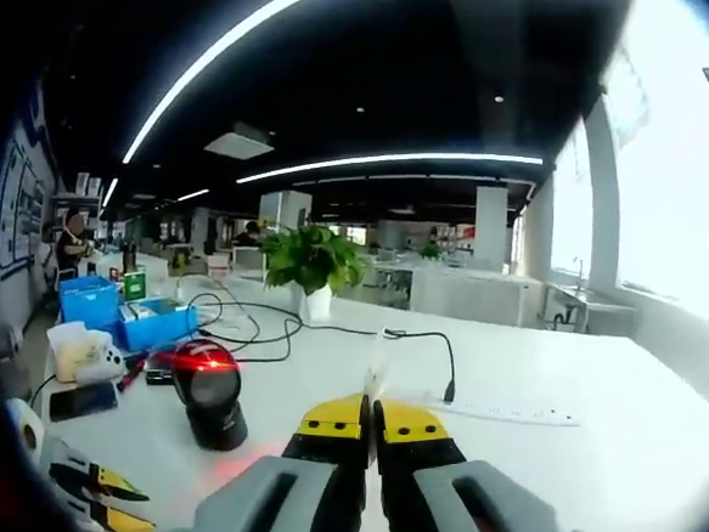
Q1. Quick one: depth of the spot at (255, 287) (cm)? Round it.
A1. 130 cm.

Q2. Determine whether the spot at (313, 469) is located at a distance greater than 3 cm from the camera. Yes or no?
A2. Yes.

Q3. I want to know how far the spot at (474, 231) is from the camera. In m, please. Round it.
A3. 4.51 m.

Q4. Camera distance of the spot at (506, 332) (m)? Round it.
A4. 0.74 m.

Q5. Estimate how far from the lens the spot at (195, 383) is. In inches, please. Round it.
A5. 9 in.

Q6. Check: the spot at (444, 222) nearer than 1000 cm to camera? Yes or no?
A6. Yes.

